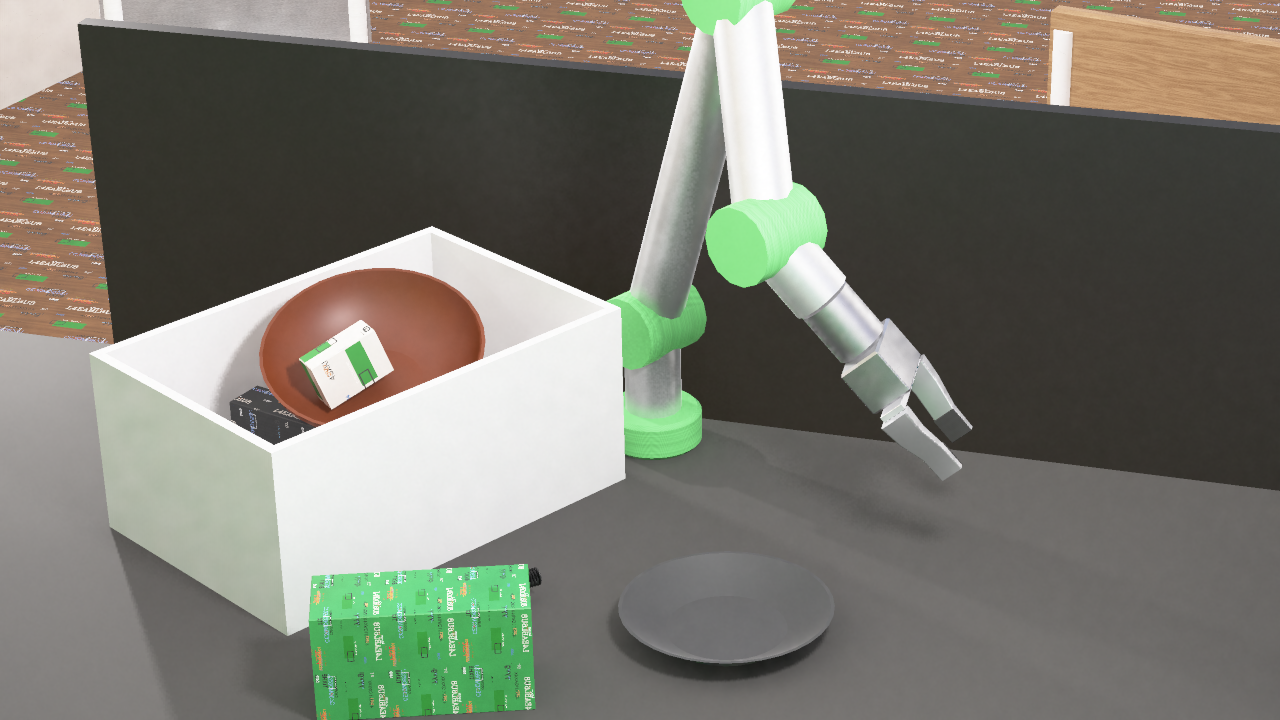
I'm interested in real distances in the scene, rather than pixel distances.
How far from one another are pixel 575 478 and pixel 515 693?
340 mm

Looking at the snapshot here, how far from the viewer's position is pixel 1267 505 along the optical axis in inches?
97.12

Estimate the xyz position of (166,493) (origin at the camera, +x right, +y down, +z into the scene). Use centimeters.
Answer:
(-40.1, 11.3, 237.9)

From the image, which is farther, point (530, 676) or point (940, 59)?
point (940, 59)

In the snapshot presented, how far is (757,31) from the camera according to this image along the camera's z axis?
229.7 cm

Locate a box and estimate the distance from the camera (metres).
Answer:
[422, 642], 2.163 metres

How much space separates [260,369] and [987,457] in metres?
0.664

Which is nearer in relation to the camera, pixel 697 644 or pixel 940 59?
pixel 697 644

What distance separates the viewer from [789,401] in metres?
2.927

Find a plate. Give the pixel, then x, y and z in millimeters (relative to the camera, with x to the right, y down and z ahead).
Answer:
[726, 607], at (72, 205, 2323)

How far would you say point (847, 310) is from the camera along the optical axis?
89.86 inches

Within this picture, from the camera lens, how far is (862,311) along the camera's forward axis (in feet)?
7.513

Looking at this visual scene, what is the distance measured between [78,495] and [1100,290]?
100.8 centimetres

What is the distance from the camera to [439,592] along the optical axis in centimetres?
218.0

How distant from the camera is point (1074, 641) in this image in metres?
2.272

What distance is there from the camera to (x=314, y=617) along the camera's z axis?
7.055 feet

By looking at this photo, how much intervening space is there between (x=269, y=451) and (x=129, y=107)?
89.6 centimetres

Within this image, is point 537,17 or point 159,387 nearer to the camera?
point 159,387

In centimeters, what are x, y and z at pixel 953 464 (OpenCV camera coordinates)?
(25.7, 8.6, 229.7)
